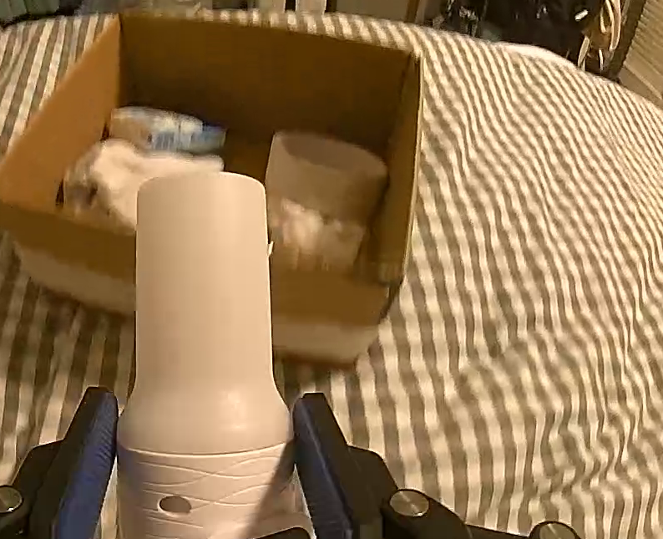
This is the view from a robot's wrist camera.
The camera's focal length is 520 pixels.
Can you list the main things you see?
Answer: Pale cylindrical object, open box with items inside, checked fabric, gripper fingers
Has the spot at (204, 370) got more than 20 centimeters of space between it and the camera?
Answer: No
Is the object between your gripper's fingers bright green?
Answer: No, the object between my fingers is white or cream.
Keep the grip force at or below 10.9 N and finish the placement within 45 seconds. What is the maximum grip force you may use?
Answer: The maximum grip force I may use is 10.9 N.
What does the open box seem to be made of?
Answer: Brown cardboard
